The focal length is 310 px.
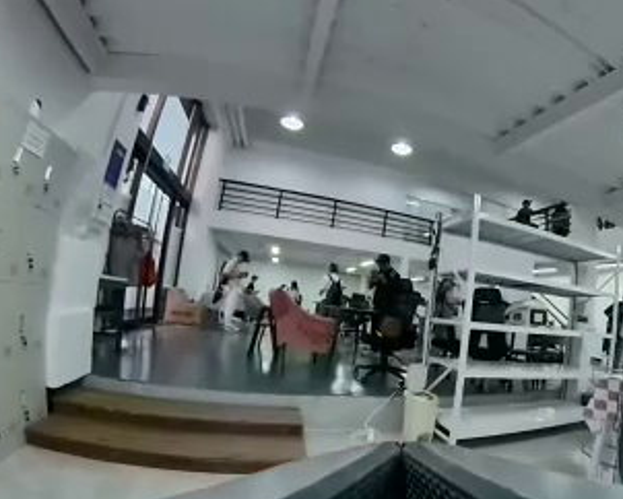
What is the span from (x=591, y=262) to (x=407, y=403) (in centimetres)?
265.5

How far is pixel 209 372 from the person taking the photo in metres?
2.791

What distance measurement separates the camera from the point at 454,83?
86.94 inches

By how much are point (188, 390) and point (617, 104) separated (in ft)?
13.209

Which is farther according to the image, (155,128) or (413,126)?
(155,128)

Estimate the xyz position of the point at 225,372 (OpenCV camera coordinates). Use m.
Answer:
(-0.845, 1.131, 2.855)

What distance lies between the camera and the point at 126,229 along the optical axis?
356.1 centimetres

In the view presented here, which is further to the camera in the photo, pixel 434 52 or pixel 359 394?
pixel 359 394

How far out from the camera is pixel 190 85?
8.316ft

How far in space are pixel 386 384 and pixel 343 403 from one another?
0.664 m

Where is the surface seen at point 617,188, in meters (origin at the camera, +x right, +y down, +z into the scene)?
(3.654, -0.924, 2.666)

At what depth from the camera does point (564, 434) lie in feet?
6.246

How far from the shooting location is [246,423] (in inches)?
75.88

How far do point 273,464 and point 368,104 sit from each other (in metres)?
2.844

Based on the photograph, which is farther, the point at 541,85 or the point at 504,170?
the point at 504,170

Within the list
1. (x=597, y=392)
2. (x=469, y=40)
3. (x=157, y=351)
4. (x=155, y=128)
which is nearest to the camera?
(x=597, y=392)

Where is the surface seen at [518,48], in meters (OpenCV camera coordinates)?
(1.283, -1.428, 1.643)

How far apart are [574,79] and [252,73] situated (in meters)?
2.519

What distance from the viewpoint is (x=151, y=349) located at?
334.3 centimetres

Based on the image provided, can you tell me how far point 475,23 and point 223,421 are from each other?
3040 millimetres

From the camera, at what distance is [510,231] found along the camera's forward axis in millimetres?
2223

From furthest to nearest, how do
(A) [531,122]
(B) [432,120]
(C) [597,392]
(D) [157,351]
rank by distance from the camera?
1. (D) [157,351]
2. (B) [432,120]
3. (A) [531,122]
4. (C) [597,392]

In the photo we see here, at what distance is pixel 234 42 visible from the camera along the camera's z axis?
227.3cm
